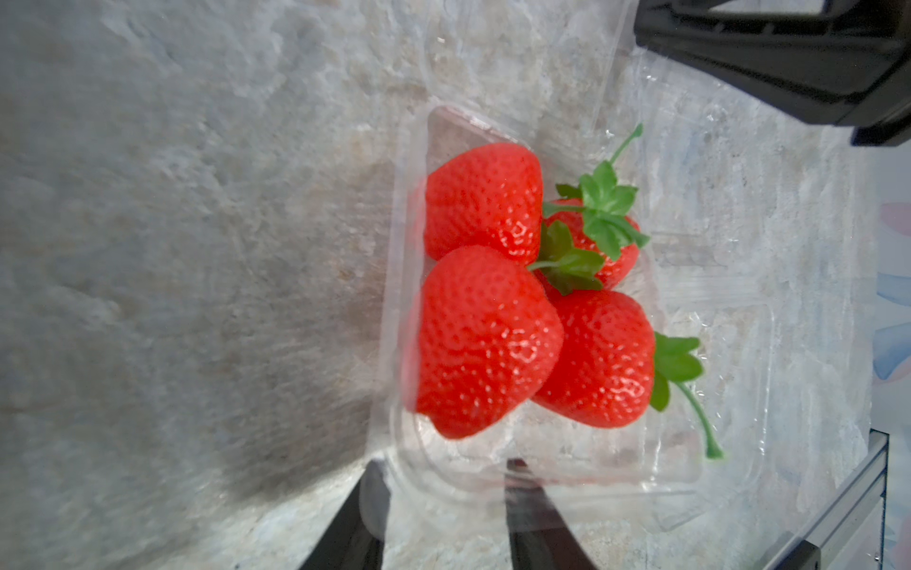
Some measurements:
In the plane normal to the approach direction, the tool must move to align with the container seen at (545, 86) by 4.3 cm to the right and 10.0 cm up.
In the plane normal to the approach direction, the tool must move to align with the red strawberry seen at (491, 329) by 1.1 cm to the right and 4.3 cm up.
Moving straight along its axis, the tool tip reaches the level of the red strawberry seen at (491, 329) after 0.5 cm.
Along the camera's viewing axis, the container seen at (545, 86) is 14.0 cm out.
